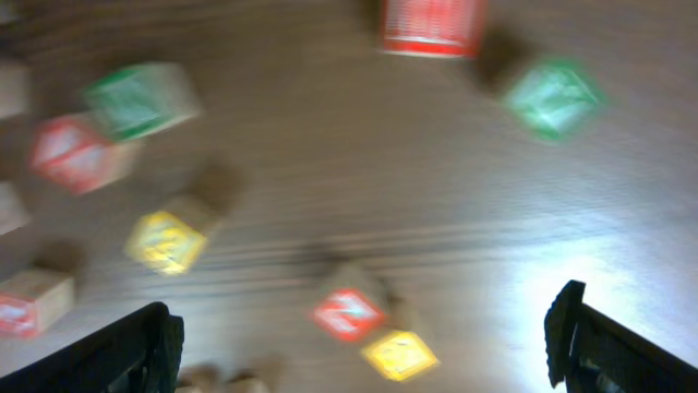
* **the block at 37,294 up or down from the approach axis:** Down.
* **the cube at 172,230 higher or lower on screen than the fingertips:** Higher.
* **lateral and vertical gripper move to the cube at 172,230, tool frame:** 0.096 metres to the left, then 0.028 metres down.
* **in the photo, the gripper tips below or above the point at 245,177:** Below.
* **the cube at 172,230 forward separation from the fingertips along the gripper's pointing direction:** 0.097 metres.
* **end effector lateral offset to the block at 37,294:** 0.197 metres to the left.
